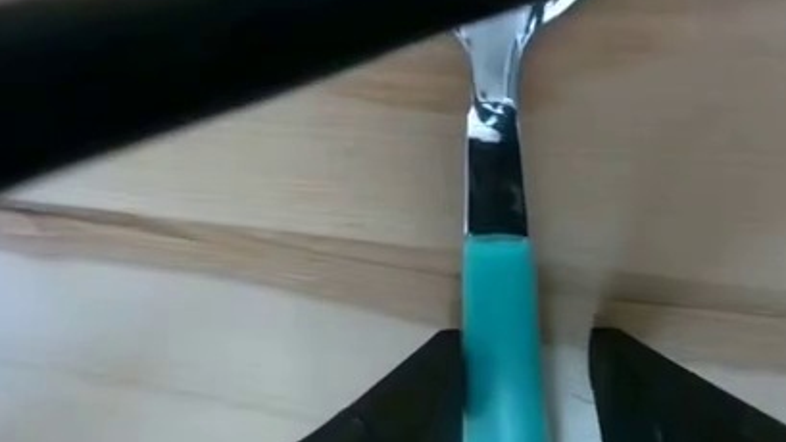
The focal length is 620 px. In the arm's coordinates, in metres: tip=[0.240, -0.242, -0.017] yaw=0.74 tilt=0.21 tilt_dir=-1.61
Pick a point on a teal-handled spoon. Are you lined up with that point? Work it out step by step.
Teal-handled spoon: pixel (500, 341)
Where the gripper would land: (539, 356)
Offset right in the picture ≈ -0.007 m
Offset up in the picture ≈ 0.003 m
Picture right, in the arm's axes = (cos(yaw), sin(yaw)) = (cos(0.74), sin(0.74)) = (0.738, 0.674)
Picture up, in the arm's axes = (-sin(yaw), cos(yaw)) = (-0.674, 0.738)
Move = offset right · picture right + offset up · picture up = -0.007 · (0.738, 0.674) + 0.003 · (-0.674, 0.738) = (-0.007, -0.003) m
Goal = tip + move = (0.240, -0.242) + (-0.007, -0.003) = (0.233, -0.245) m
Distance to move = √((-0.007)² + (-0.003)²) = 0.008 m
Lined up (within 0.02 m)? 0.008 < 0.02, so yes
